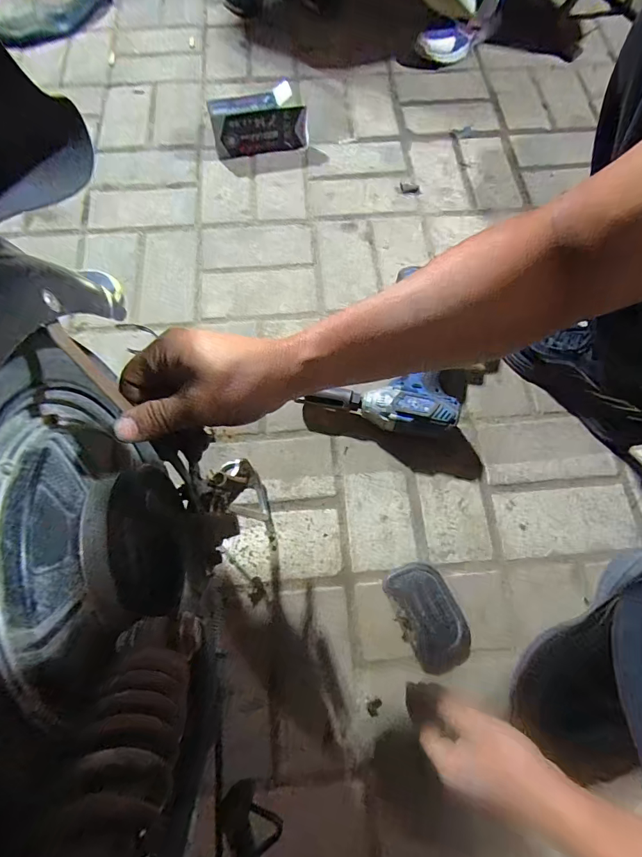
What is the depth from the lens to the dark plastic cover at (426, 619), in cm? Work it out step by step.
Edges: (403, 566), (454, 669)
Physical size across the line of sight ≈ 14.0 cm
Apparent size = √((454 − 403)² + (669 − 566)²) = 115 px
Focal length ≈ 400 px
Depth = focal length × physical size ÷ apparent size = 400 × 14.0 ÷ 115 = 48.7 cm
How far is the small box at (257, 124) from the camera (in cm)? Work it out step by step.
Edges: (212, 131), (306, 110)
Physical size across the line of sight ≈ 17.5 cm
Apparent size = √((306 − 212)² + (131 − 110)²) = 96 px
Depth = focal length × physical size ÷ apparent size = 400 × 17.5 ÷ 96 = 72.9 cm
